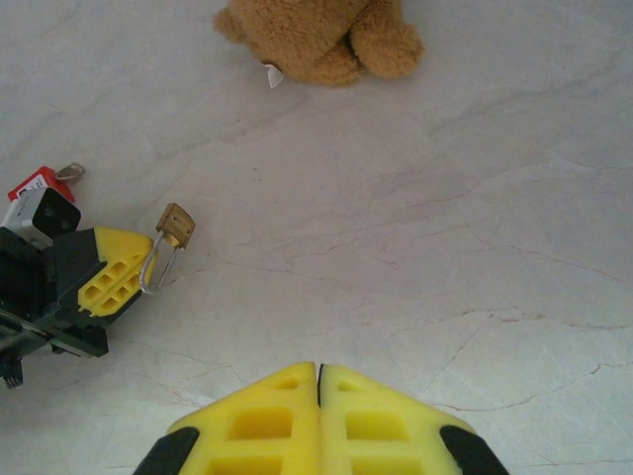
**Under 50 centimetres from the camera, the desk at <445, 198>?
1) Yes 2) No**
1)

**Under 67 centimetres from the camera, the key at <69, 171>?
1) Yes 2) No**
1)

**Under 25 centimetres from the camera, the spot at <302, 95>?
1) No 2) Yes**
1)

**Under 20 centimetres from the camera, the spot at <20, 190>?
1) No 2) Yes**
1)

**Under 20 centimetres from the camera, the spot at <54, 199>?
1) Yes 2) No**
2)

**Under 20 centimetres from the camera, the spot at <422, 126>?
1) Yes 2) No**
2)

